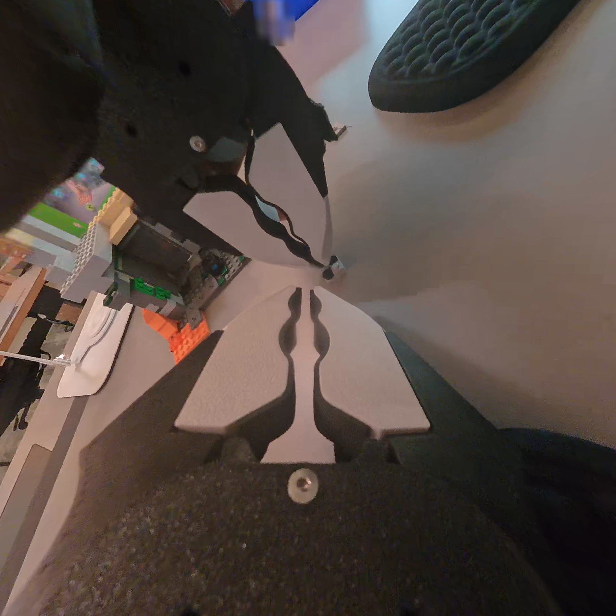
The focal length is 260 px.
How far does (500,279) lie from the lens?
0.421ft

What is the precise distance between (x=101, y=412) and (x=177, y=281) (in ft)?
0.580

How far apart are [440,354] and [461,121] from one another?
0.532 feet

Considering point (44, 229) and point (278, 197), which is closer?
point (278, 197)

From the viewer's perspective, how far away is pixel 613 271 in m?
0.106

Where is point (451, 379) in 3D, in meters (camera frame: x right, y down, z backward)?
(0.069, 0.034, -0.124)

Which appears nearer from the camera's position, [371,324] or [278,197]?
[371,324]

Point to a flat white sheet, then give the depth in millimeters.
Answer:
[96,346], 377 millimeters

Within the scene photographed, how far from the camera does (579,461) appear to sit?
8.4 centimetres

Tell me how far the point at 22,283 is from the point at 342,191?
6.581ft

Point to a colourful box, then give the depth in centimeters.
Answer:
[61, 217], 43.6 centimeters

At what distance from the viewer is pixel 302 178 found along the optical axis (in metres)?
0.126

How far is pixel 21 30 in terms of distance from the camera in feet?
0.115

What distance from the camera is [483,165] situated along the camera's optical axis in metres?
0.156

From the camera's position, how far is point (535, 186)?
135 mm

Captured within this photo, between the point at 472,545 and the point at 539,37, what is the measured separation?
26.4 cm

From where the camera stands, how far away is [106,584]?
38mm

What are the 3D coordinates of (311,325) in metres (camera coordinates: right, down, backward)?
(0.002, 0.012, -0.183)

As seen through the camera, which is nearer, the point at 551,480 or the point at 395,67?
the point at 551,480
